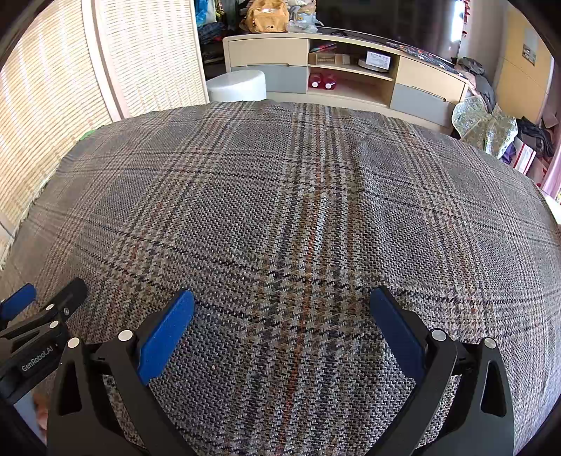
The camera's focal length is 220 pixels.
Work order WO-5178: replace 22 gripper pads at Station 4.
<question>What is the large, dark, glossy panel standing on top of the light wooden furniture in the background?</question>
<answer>A television or display screen</answer>
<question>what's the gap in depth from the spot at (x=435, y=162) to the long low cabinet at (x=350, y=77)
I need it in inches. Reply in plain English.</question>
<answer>I'd say 37.3 inches.</answer>
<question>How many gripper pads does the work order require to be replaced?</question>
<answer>22 gripper pads</answer>
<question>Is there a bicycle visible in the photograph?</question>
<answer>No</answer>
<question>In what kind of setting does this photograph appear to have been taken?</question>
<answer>A furnished indoor room</answer>
